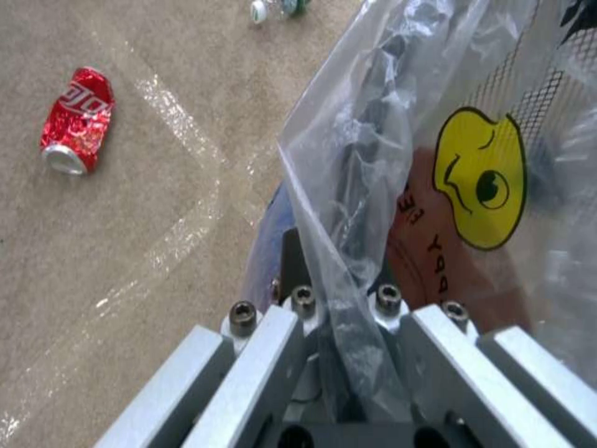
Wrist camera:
distance camera to the spot at pixel column 486, row 42	143 mm
the spot at pixel column 175, row 247 z distance from camera	453 mm
the spot at pixel column 448, row 242 depth value	203 mm
the spot at pixel column 214, row 51 depth (from camera)	602 mm
farther target (the spot at pixel column 493, row 281, the spot at pixel column 492, row 127)	the spot at pixel column 493, row 281
the spot at pixel column 14, row 338 distance from lens	370 mm
